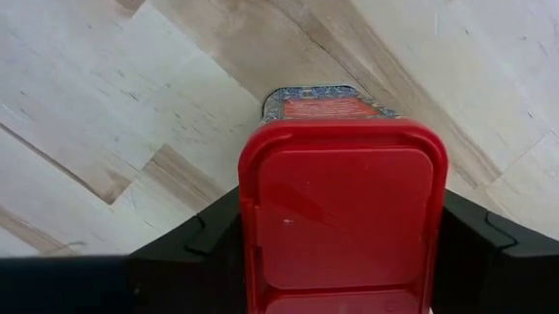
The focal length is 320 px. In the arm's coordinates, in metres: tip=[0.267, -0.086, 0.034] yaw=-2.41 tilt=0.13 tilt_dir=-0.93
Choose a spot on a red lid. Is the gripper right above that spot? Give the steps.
Red lid: pixel (340, 207)
Going straight down, the gripper lands at: (338, 189)
Gap right in the picture ≈ -0.003 m
Gap up in the picture ≈ 0.011 m, after correcting for the viewing angle (in raw pixels, the point is below the landing spot)
Picture right, in the arm's axes = (cos(yaw), sin(yaw)) = (cos(-2.41), sin(-2.41)) = (-0.744, -0.668)
Picture up, in the arm's axes = (-sin(yaw), cos(yaw)) = (0.668, -0.744)
Move = gap right × picture right + gap up × picture up = -0.003 × (-0.744, -0.668) + 0.011 × (0.668, -0.744) = (0.010, -0.006) m
New position = tip + move = (0.267, -0.086) + (0.010, -0.006) = (0.277, -0.092) m
Distance to move = √(0.010² + (-0.006)²) = 0.012 m
Lined up (within 0.02 m)? 0.012 < 0.02, so yes
